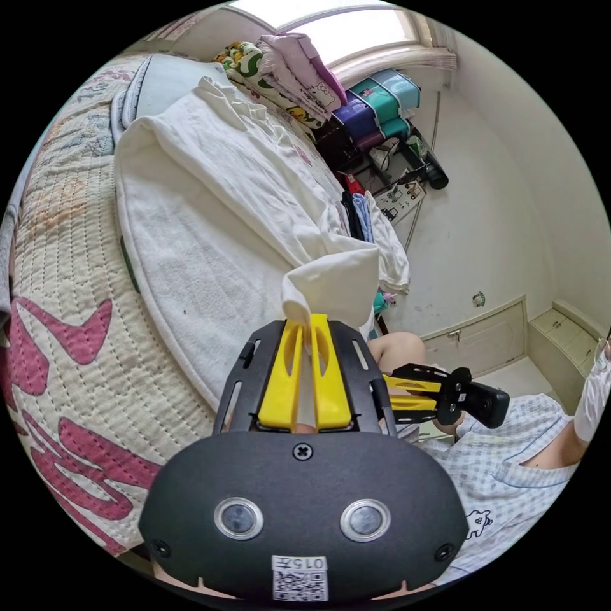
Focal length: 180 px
Of pixel <167, 196> and pixel <285, 217>, which one is farther from the camera?
Pixel <285, 217>

How much distance separates the camera from pixel <240, 308>? Write numbers in words.
Twenty centimetres

camera distance: pixel <157, 303> less than pixel <392, 237>? Reply YES or NO.
YES

How far from the camera would you say pixel <389, 168> is? Write numbers in words.
Two hundred twenty-three centimetres

